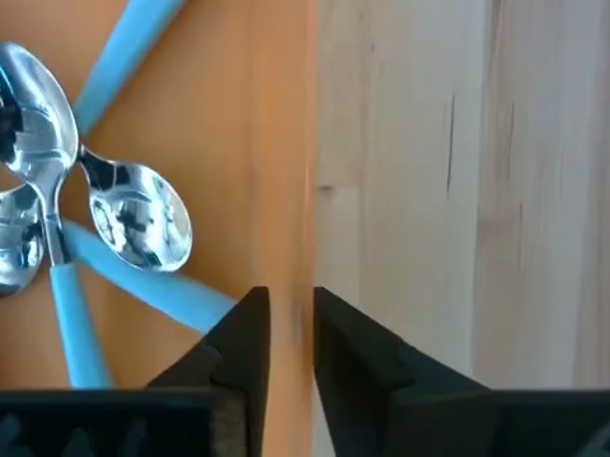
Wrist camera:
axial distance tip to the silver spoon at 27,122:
0.031 metres
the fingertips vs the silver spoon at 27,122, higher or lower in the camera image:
lower
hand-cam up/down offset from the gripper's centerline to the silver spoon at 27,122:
up 0.044 metres
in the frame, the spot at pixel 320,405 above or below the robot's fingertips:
below
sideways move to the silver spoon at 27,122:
left 0.078 metres
